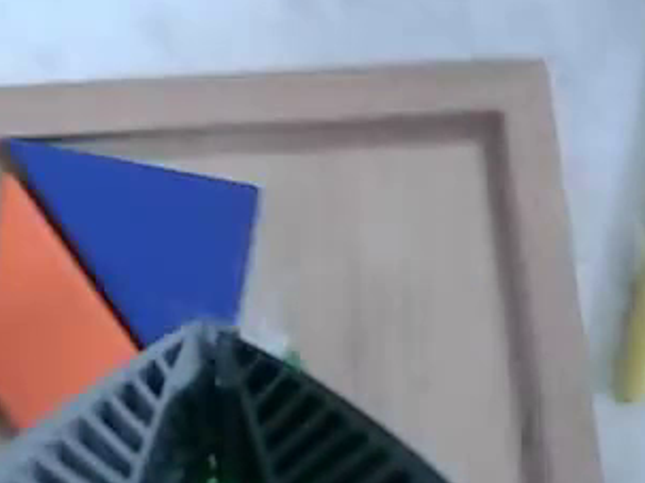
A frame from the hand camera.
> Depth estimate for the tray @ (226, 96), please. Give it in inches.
approximately 7.3 inches
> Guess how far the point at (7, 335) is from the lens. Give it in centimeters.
approximately 17.5 centimeters
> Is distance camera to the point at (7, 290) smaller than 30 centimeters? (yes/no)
yes
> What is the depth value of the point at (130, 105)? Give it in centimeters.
approximately 18.4 centimeters
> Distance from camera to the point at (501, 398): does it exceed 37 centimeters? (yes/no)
no
